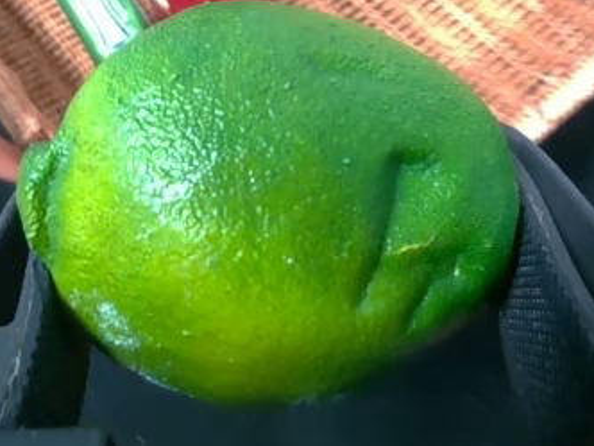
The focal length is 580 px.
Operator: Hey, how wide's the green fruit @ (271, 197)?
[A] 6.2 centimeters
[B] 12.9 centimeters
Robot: [A] 6.2 centimeters
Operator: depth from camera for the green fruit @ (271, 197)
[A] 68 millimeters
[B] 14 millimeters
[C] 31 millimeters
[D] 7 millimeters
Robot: [A] 68 millimeters
